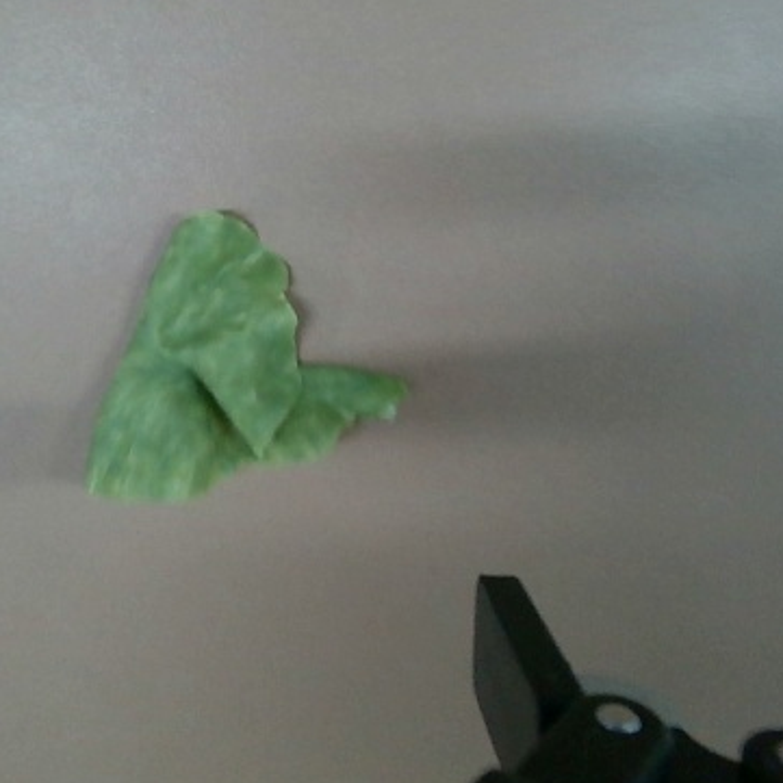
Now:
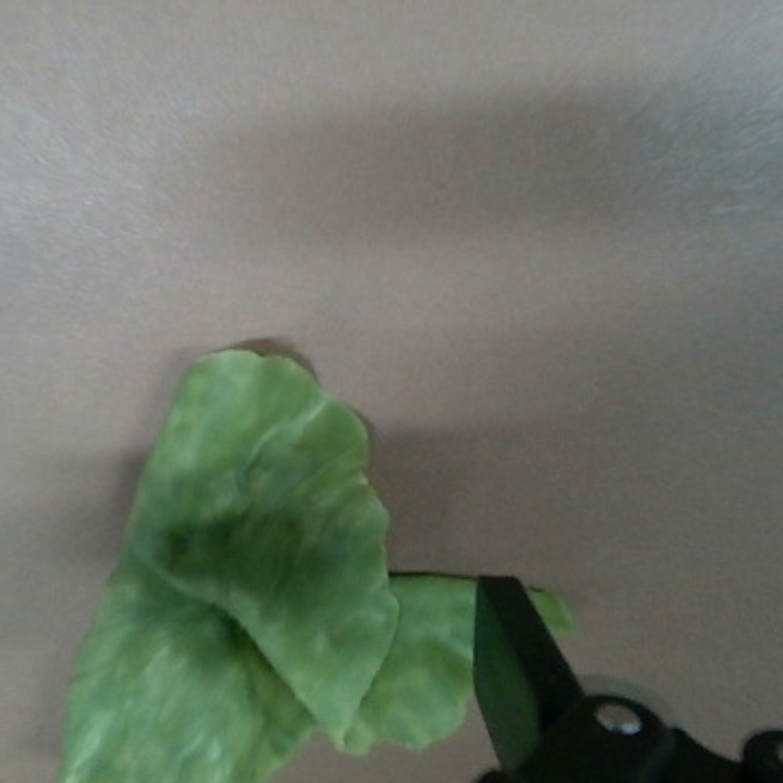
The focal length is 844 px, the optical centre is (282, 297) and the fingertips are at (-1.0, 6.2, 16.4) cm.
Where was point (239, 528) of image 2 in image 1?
[206, 322]
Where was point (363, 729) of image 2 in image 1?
[275, 448]
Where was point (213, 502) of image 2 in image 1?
[190, 305]
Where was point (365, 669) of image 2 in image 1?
[279, 413]
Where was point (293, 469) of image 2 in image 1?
[241, 289]
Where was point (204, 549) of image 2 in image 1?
[184, 334]
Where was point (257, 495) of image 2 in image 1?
[217, 303]
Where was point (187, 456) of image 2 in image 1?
[175, 276]
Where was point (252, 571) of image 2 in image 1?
[212, 350]
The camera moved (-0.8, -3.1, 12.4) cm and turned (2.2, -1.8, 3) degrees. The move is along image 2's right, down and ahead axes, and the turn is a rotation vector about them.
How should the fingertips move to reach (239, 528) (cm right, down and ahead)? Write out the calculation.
Same point in image 1: (206, 322)
Lens distortion: small
Corrected for the turn = (206, 322) rotated by (-2.2, 1.8, -3) degrees = (235, 358)
Disparity in y = 358 - 528 = -170 px
Pixels from centre = 358 - 297 = 61 px
Depth = (focal length × move down - pixels from centre × move ahead) / disparity = (844 × (-3.1) - 61 × 12.4) / (-170) = (-2616.4 - 756.4) / (-170) = -3372.8 / (-170) = 19.8 cm
Right of the camera = (x - centre x) × depth / focal length = (239 - 282) × 19.8 / 844 = -1.0 cm
Down from the camera = (y - centre y) × depth / focal length = (528 - 297) × 19.8 / 844 = 5.4 cm
From the fingertips = (right, down, depth) - fingertips = (-1.0, 5.4, 19.8) - (-1.0, 6.2, 16.4) = (0.0, -0.8, 3.4) cm
Would the fingertips close on that exact spot? no
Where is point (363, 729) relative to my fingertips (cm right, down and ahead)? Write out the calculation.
Same point in image 1: (275, 448)
Lens distortion: small
Corrected for the turn = (275, 448) rotated by (-2.2, 1.8, -3) degrees = (310, 481)
Disparity in y = 481 - 729 = -248 px
Pixels from centre = 481 - 297 = 184 px
Depth = (focal length × move down - pixels from centre × move ahead) / disparity = (844 × (-3.1) - 184 × 12.4) / (-248) = (-2616.4 - 2281.6) / (-248) = -4898 / (-248) = 19.8 cm
Right of the camera = (x - centre x) × depth / focal length = (363 - 282) × 19.8 / 844 = 1.9 cm
Down from the camera = (y - centre y) × depth / focal length = (729 - 297) × 19.8 / 844 = 10.1 cm
From the fingertips = (right, down, depth) - fingertips = (1.9, 10.1, 19.8) - (-1.0, 6.2, 16.4) = (2.9, 3.9, 3.4) cm
Would the fingertips close on that exact spot? no
